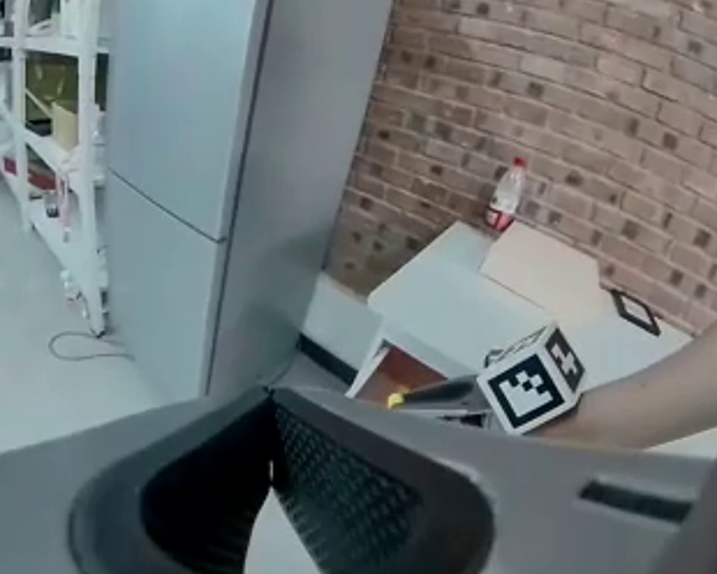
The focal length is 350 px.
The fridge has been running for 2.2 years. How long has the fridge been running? The fridge has been running for 2.2 years.
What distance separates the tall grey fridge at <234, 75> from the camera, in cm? 48.9
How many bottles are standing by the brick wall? Just one.
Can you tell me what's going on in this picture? A gripper is in the foreground of a room with a tall grey fridge, white shelving, and a white table against a brick wall, where someone's arm is next to a cube with black-and-white markers.
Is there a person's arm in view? Yes, on the right.
